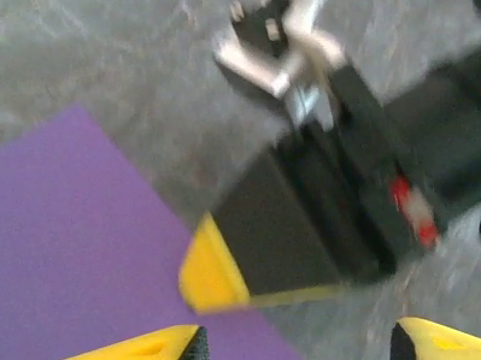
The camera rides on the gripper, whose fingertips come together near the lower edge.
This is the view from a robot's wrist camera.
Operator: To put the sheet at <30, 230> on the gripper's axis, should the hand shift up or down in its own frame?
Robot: Down
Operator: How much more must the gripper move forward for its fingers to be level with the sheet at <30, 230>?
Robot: 10.4 cm
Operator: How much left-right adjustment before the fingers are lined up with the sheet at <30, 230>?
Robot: Left: 11.6 cm
